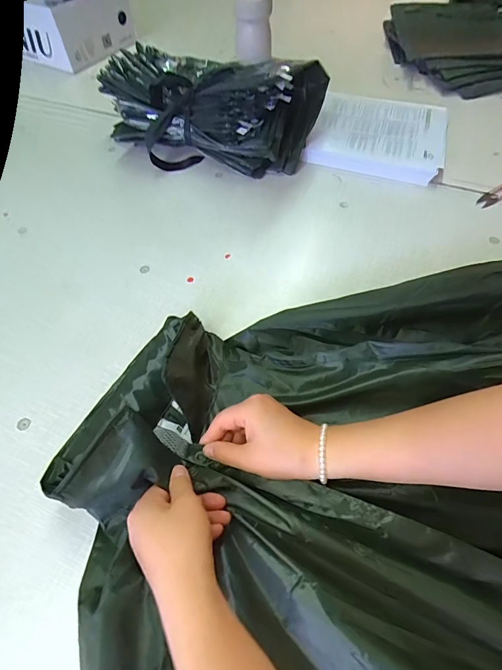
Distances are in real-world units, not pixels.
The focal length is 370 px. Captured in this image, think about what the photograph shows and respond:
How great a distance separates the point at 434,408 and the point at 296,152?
0.488m

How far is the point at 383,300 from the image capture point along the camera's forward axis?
1.393 ft

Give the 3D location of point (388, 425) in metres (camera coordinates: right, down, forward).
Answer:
(0.116, 0.076, 0.311)

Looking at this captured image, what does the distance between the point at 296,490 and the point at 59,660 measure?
0.237 m

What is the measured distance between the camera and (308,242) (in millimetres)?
538

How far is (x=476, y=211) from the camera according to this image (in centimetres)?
57.8

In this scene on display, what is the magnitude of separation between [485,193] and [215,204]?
42.9 centimetres

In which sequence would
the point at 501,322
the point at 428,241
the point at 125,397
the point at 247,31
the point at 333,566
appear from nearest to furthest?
the point at 333,566
the point at 125,397
the point at 501,322
the point at 428,241
the point at 247,31

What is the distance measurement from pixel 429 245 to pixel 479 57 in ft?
1.954

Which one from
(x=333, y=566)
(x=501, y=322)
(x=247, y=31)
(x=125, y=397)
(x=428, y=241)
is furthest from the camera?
(x=247, y=31)

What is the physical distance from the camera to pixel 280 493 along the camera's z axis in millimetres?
335

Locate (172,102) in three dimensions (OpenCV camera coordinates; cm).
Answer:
(-13.2, -39.4, 62.8)

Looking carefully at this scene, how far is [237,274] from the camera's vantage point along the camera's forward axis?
1.697ft

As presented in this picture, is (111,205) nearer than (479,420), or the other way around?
(479,420)

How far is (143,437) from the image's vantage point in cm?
33.3

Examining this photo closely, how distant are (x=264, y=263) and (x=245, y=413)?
0.855 ft

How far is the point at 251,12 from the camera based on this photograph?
0.618 m

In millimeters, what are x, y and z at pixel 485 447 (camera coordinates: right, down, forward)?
(176, 84, 278)

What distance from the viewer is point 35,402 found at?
1.364 feet

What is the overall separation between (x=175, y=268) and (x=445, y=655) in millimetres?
489

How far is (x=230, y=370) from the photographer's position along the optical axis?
0.402m

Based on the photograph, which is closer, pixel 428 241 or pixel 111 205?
pixel 428 241

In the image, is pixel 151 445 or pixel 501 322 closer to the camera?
pixel 151 445
